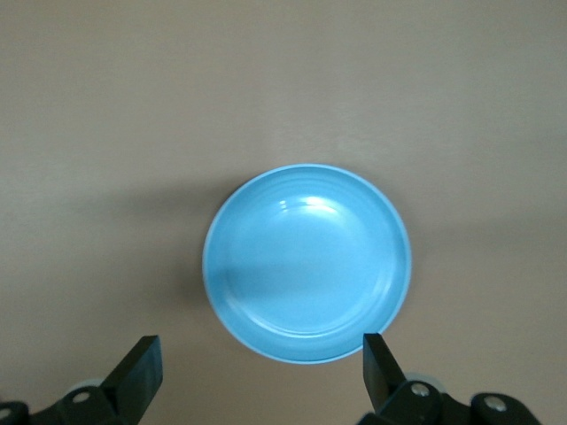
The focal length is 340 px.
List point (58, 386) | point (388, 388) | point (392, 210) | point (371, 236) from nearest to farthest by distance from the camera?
point (388, 388) → point (392, 210) → point (371, 236) → point (58, 386)

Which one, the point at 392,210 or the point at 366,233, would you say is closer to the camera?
the point at 392,210

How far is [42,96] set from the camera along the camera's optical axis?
330 mm

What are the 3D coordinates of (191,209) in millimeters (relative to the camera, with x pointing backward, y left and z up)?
(-343, 94, 5)

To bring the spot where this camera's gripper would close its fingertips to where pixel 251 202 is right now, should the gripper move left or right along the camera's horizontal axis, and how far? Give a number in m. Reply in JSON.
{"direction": "left", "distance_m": 0.022}

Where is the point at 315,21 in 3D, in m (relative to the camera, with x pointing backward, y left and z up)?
(-0.321, -0.029, 0.182)

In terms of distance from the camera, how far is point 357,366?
14.29 inches

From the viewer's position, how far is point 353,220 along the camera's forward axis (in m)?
0.34

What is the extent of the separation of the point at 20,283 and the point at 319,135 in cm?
34.2

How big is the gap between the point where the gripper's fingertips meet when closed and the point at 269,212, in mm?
184

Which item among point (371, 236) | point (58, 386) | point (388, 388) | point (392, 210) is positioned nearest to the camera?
point (388, 388)

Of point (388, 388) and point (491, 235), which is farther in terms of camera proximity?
point (491, 235)

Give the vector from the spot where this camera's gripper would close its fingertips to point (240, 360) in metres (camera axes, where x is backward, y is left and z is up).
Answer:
(-0.199, 0.037, -0.096)

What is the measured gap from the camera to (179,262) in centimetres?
35.0

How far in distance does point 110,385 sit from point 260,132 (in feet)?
0.86

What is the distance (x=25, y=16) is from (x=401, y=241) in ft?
1.35

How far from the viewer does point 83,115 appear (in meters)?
0.33

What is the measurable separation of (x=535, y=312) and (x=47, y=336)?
514mm

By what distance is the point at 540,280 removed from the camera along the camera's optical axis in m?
0.35

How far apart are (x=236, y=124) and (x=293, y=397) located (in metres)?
0.29

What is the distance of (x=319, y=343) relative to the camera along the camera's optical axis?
0.35 m

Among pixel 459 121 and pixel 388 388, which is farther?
pixel 459 121

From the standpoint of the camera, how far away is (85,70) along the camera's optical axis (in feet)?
1.07

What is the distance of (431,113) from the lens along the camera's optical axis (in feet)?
1.09

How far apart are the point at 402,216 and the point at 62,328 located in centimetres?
37.2

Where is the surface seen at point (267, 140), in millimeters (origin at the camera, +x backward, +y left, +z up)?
(-335, 17, 72)

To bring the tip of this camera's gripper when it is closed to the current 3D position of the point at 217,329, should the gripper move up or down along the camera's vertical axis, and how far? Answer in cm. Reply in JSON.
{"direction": "down", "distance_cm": 6.2}
